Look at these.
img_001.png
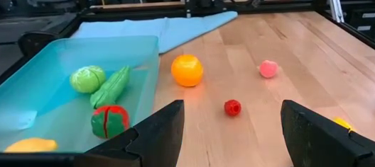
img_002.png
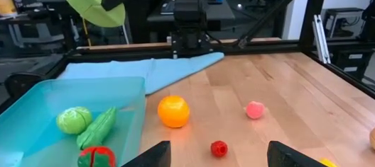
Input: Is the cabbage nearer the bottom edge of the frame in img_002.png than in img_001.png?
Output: Yes
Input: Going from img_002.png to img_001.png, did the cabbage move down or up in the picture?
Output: Up
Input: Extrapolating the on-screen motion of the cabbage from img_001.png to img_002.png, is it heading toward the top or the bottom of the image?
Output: The bottom
